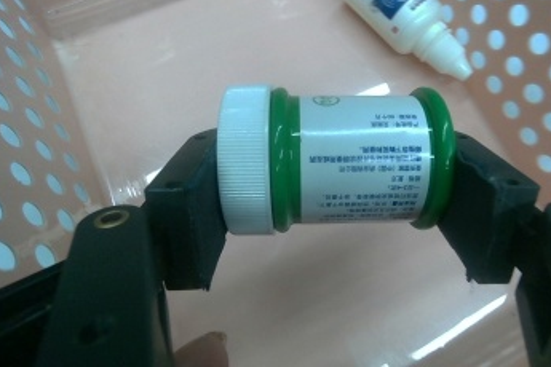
Consider the small white bottle seen at column 398, row 7. Is the white cap seen at column 243, row 141 to its right or its left in the image?
A) left B) right
-> A
does moving the white cap seen at column 243, row 141 to the small white bottle seen at column 398, row 7 mean bringing it closer to the camera or farther from the camera?
A) farther B) closer
-> A
For the small white bottle seen at column 398, row 7 to reach the white cap seen at column 243, row 141, which vertical direction in the image does it need to move?
A) up B) down
-> B
